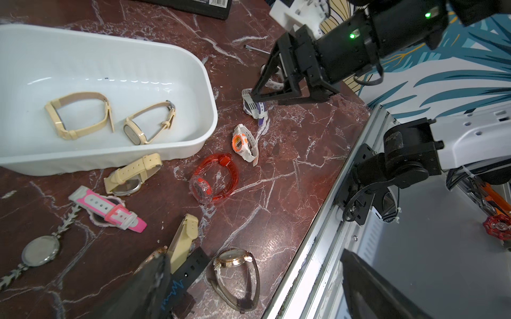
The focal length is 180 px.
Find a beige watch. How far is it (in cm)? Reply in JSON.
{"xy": [66, 100], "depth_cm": 23.7}
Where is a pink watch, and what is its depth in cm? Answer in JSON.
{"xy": [87, 200], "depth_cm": 18.7}
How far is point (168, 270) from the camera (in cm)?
9.9
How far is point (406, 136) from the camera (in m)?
0.287
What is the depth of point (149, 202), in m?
0.239
